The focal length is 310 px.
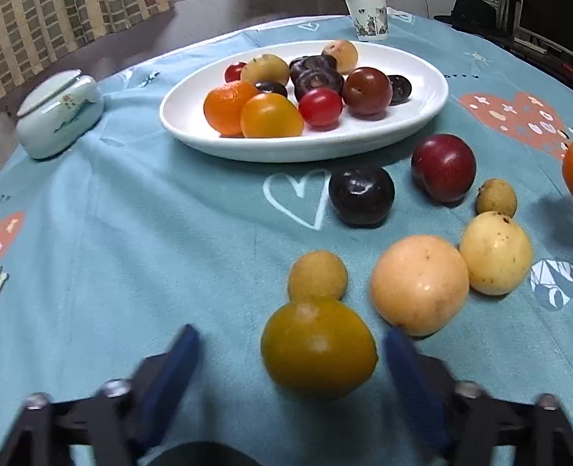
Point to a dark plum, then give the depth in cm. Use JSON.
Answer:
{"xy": [362, 196], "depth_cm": 15.1}

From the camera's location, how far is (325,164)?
7.61 inches

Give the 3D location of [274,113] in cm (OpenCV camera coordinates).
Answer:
(-0.8, -7.7, 18.7)

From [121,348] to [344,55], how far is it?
32.2 centimetres

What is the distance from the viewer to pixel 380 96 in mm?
206

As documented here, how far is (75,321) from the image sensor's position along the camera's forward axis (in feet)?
0.454

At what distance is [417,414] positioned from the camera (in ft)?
0.232

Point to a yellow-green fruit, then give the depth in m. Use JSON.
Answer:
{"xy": [318, 352], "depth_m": 0.091}

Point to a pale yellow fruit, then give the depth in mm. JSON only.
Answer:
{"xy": [495, 253], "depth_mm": 106}

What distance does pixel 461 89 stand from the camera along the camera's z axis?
0.881ft

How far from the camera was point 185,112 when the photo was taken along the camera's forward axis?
0.842 ft

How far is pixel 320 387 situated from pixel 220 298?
0.069 meters

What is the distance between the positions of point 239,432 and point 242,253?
88mm

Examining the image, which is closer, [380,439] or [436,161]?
[380,439]

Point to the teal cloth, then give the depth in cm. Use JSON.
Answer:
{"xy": [119, 240], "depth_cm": 17.6}

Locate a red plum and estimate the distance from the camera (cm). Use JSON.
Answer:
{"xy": [443, 167], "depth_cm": 14.8}

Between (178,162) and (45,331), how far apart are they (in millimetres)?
158

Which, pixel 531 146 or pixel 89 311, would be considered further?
pixel 531 146

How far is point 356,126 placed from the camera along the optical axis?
22.0cm

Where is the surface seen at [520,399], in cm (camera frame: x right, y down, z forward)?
(10.0, 7.0, 8.7)

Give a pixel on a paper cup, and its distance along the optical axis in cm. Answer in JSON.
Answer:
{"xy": [367, 17], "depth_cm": 38.6}

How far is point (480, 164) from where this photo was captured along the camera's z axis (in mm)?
184

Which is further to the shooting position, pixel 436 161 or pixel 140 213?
pixel 140 213
